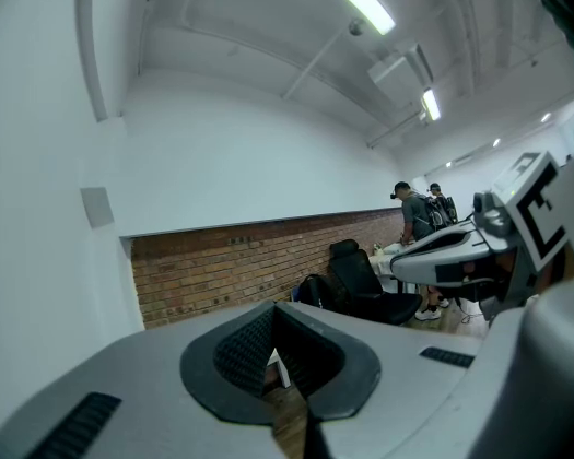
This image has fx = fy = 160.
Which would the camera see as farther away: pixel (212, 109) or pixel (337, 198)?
Pixel (337, 198)

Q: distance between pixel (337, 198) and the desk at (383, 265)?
About 0.94 metres

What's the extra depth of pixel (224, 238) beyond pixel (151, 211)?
About 0.39 metres

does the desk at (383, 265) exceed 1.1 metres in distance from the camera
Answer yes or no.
Yes

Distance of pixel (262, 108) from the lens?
About 1.57 metres

